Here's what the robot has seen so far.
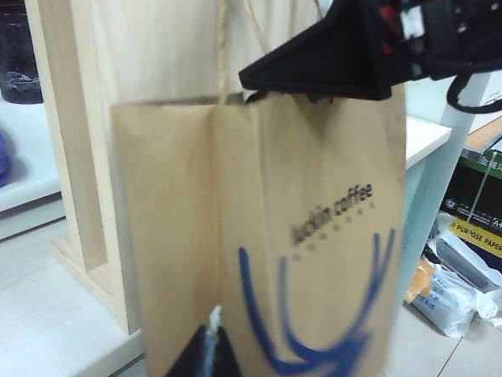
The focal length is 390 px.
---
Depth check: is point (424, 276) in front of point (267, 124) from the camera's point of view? no
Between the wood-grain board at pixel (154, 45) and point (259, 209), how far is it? 106 mm
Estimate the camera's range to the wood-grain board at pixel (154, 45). 211 mm
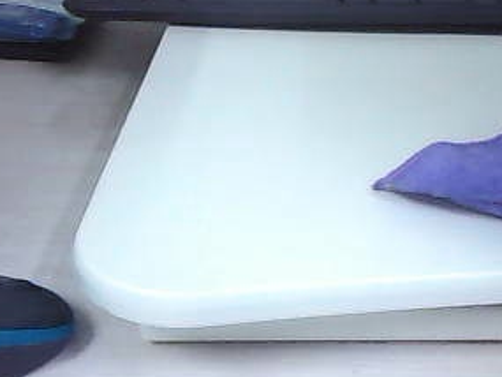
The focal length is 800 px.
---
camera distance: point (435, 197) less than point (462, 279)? no
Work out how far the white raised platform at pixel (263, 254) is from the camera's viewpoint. 342 mm
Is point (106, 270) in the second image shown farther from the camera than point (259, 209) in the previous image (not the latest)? yes
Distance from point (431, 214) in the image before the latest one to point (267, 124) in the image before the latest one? 669 mm
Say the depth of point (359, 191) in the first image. 288 mm
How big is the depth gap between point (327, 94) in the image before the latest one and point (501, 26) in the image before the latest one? 37 mm
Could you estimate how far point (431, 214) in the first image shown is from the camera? 771 mm
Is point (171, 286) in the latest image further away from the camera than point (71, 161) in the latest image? no
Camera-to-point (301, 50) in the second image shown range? 561 mm
